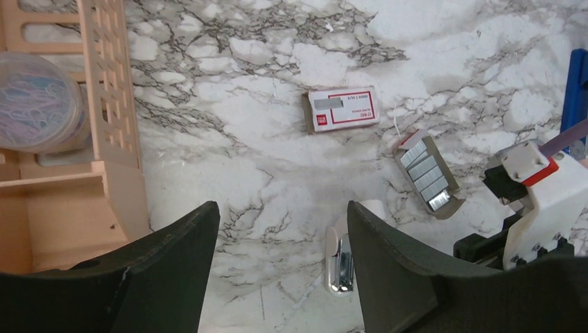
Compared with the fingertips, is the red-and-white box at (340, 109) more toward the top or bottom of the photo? Top
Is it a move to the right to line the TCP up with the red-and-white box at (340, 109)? Yep
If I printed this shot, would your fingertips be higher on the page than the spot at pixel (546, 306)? Yep
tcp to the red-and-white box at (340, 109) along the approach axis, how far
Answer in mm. About 140 mm
